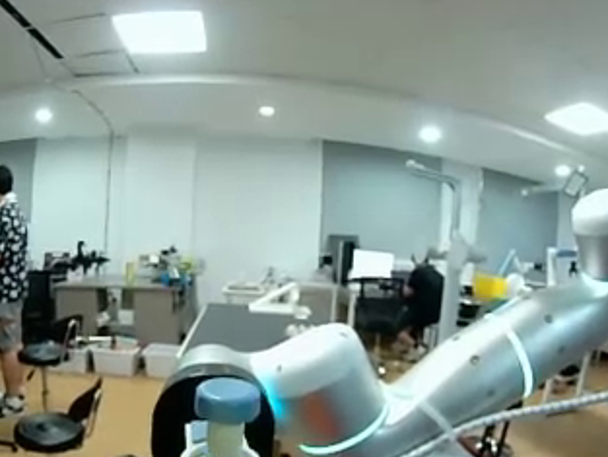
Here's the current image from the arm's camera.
The surface at (10, 422) appears at a camera distance of 1.81 m.
The z-distance from the camera to the surface at (24, 45) is 2.32 m.
Between the surface at (47, 312) and the surface at (55, 131), the one lying at greater depth is the surface at (55, 131).
Comparing the surface at (282, 191) and the surface at (111, 92), the more distant object is the surface at (282, 191).
